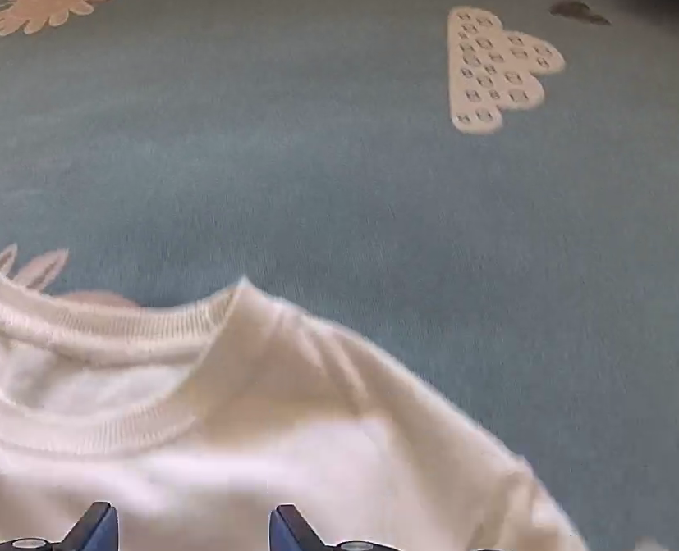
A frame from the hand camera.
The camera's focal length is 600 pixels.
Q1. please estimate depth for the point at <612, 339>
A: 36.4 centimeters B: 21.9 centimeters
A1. B

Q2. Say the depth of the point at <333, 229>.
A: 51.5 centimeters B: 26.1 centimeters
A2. B

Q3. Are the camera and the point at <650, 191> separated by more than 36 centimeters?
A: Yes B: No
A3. B

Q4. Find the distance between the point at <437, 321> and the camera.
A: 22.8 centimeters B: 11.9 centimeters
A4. A

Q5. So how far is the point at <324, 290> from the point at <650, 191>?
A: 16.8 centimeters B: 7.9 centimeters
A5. A

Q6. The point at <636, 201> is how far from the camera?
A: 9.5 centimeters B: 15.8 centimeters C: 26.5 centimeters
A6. C

